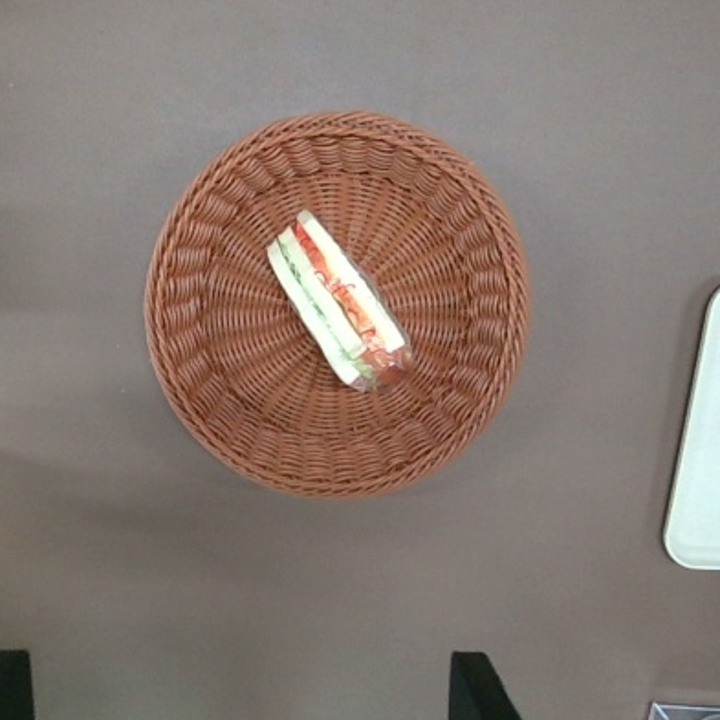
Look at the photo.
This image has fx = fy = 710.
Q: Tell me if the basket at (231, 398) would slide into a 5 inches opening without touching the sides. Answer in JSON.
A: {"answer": false}
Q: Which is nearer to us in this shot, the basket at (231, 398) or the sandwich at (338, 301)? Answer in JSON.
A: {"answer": "sandwich"}
